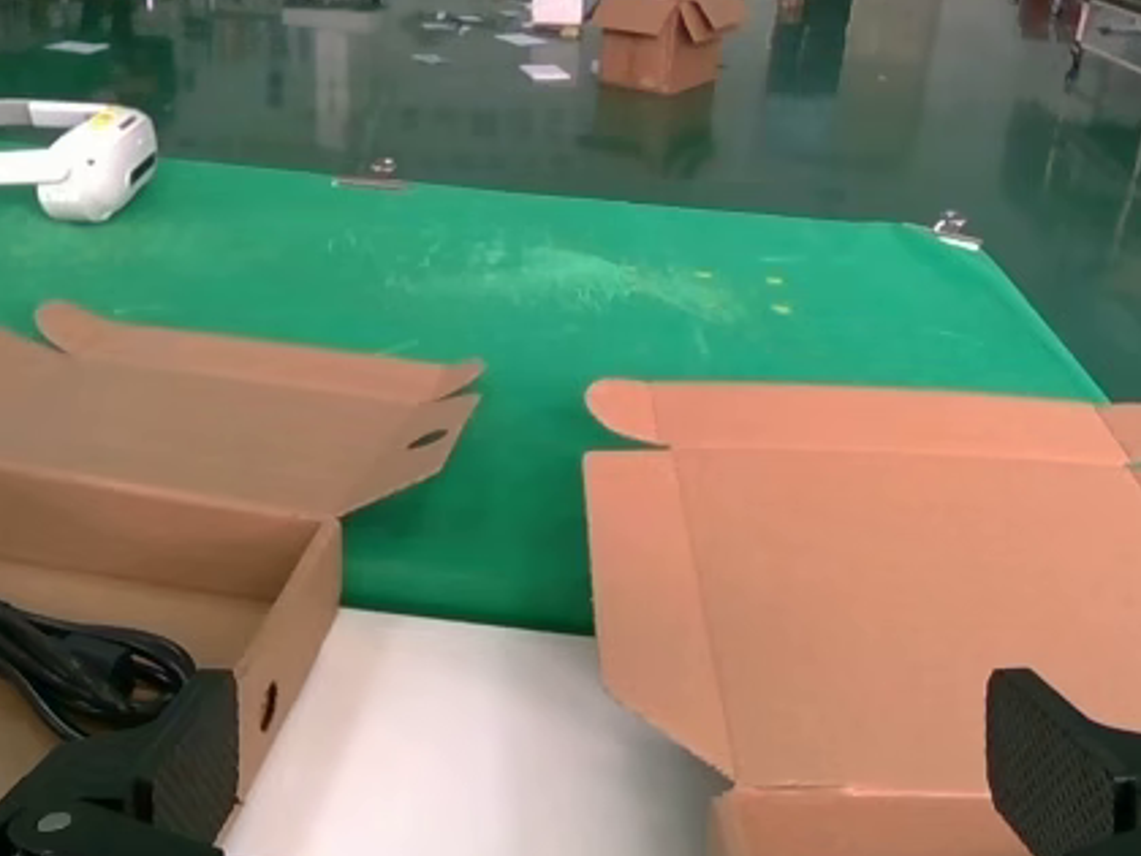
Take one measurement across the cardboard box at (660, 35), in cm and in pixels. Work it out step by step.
Actual span ~ 53.5 cm
Edge pixels: (605, 44), (739, 24)
Span in pixels = sqrt((739 - 605)**2 + (44 - 24)**2) = 135 px
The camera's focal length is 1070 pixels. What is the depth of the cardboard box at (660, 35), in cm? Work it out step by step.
Distance = focal length * actual span / span in pixels = 1070 * 53.5 / 135 = 424.0 cm
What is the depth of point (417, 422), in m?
0.617
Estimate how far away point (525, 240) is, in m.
0.910
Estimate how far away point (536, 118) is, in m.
3.962
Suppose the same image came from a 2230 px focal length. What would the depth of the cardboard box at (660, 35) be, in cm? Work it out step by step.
Distance = focal length * actual span / span in pixels = 2230 * 53.5 / 135 = 883.7 cm
